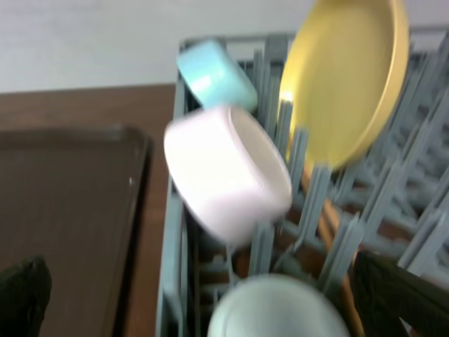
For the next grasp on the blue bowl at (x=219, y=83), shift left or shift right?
right
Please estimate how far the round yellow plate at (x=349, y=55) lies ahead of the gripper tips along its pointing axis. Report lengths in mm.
243 millimeters
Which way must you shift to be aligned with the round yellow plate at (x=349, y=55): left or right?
right
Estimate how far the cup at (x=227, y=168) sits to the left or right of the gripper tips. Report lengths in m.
right 0.022 meters
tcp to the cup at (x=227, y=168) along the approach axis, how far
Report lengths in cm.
11.3 centimeters
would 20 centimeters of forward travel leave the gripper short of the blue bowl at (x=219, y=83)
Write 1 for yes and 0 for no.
1
